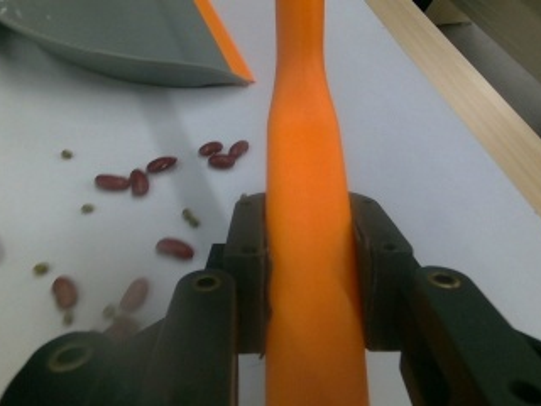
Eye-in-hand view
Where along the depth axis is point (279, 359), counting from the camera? 76 mm.
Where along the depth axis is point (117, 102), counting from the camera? 219 mm.
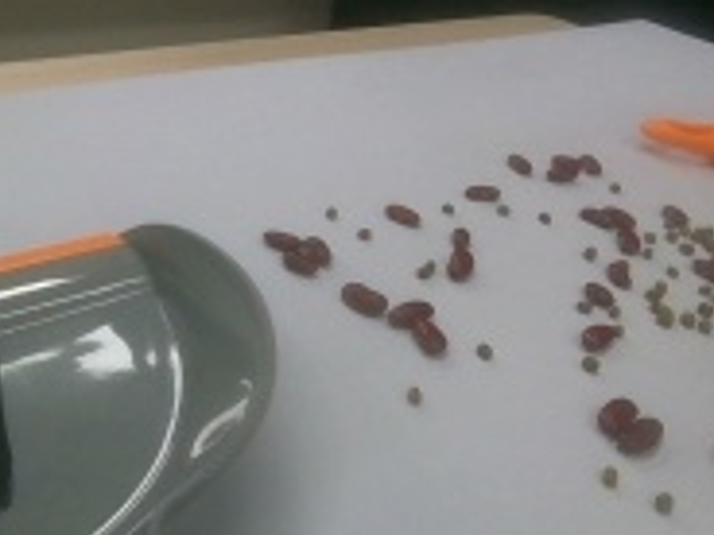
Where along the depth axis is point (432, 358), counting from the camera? 261 mm.
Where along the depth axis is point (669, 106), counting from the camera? 520 mm.
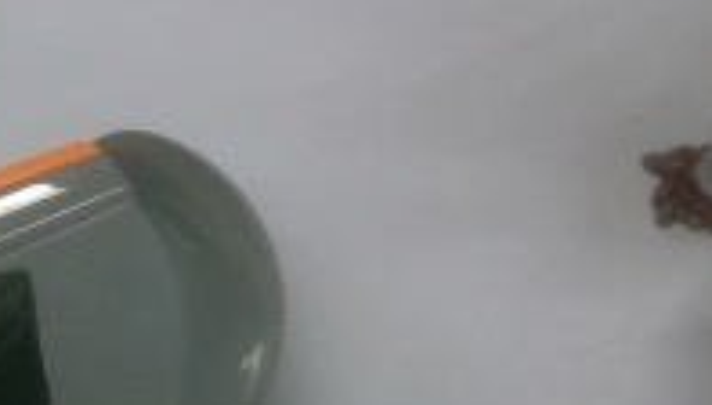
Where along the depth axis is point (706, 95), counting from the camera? 343 mm.
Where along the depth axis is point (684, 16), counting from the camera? 411 mm.
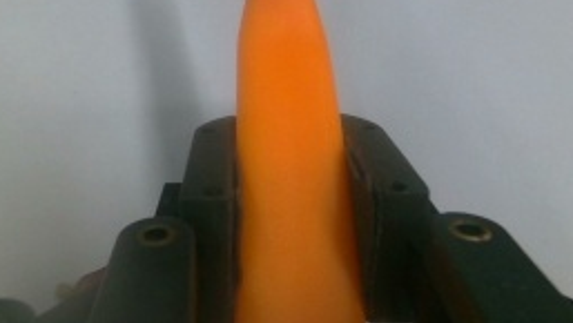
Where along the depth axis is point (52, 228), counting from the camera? 140 mm.
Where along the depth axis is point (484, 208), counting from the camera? 187 mm.
